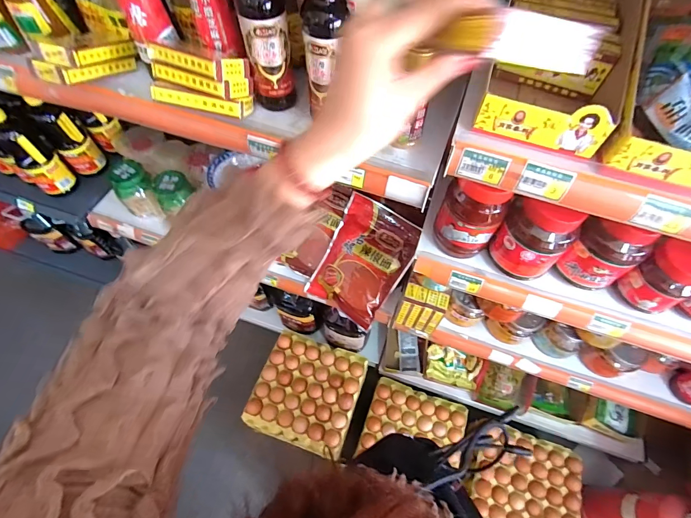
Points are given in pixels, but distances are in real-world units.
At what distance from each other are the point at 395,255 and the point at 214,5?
22.07 inches

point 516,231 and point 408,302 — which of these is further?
point 408,302

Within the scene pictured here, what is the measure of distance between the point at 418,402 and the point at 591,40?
3.631 feet

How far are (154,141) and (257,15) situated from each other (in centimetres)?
74.6

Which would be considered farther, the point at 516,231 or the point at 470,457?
the point at 470,457

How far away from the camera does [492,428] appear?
111.2 cm

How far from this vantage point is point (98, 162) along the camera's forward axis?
1.069 metres

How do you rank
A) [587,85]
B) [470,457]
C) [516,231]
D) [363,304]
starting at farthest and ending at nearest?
1. [470,457]
2. [363,304]
3. [516,231]
4. [587,85]

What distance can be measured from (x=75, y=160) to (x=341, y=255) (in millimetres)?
805

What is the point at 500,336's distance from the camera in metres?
0.826

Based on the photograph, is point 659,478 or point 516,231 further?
point 659,478

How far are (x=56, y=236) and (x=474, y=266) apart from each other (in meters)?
1.592

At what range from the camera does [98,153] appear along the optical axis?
1.074 m

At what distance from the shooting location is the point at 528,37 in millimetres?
182

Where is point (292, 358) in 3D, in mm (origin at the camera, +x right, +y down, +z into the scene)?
(-166, 315, 1126)

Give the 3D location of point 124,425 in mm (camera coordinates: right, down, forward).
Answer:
(-115, 88, 193)

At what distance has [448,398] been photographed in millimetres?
1190

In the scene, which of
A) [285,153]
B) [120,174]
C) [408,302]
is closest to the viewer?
[285,153]

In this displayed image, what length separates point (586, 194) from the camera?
37.5 cm

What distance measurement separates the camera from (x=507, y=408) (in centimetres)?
118.1

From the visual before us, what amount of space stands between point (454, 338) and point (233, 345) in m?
0.926

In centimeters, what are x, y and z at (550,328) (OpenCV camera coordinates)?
(47.1, 15.9, 78.4)

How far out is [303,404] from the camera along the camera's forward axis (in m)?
1.060
